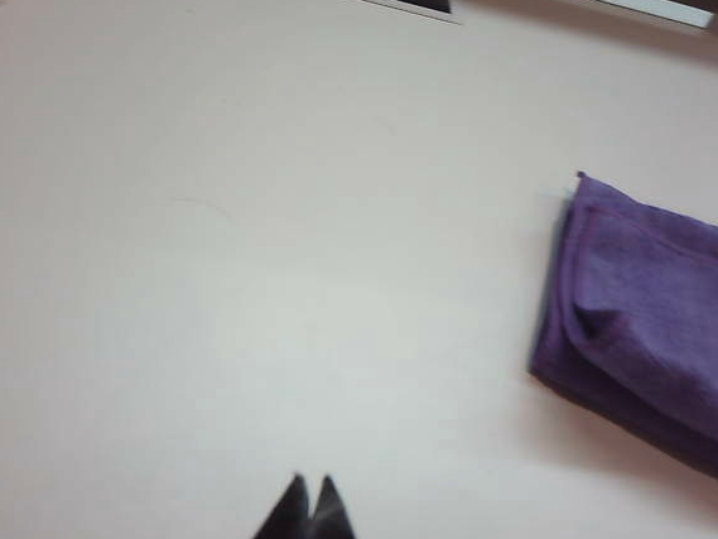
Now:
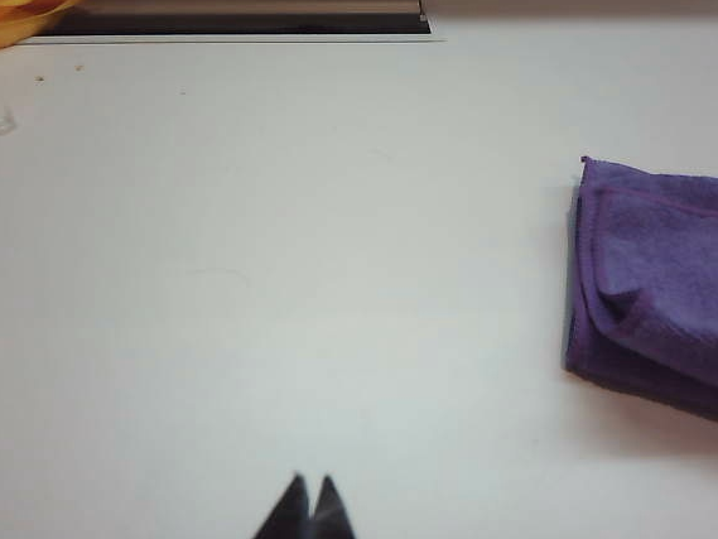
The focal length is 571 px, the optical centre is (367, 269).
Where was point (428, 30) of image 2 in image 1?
[447, 10]
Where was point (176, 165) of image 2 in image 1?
[170, 85]
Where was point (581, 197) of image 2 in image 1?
[572, 210]
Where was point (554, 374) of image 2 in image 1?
[517, 375]
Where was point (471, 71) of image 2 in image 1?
[484, 62]
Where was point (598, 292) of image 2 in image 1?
[574, 305]
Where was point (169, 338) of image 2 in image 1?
[138, 263]
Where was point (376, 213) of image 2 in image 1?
[370, 182]
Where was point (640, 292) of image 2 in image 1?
[619, 313]
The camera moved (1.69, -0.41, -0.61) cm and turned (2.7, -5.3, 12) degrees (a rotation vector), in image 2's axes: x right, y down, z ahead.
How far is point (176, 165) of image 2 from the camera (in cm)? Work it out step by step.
Same point in image 1: (170, 85)
Lens distortion: small
With the camera's turn undone = (170, 85) rotated by (-2.7, 5.3, -12) degrees = (200, 156)
Shift in x = 200 - 176 = 24 px
Pixels from centre = 200 - 367 = -167 px
Depth = (focal length · move right - pixels from centre · move ahead) / shift = (571 · 1.69 - (-167) · (-0.61)) / 24 = (964.99 - 101.87) / 24 = 863.12 / 24 = 36.0 cm
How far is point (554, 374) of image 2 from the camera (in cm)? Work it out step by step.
Same point in image 1: (517, 375)
Lens distortion: small
With the camera's turn undone = (517, 375) rotated by (-2.7, 5.3, -12) degrees = (599, 366)
Shift in x = 599 - 554 = 45 px
Pixels from centre = 599 - 367 = 232 px
Depth = (focal length · move right - pixels from centre · move ahead) / shift = (571 · 1.69 - 232 · (-0.61)) / 45 = (964.99 - (-141.52)) / 45 = 1106.51 / 45 = 24.6 cm
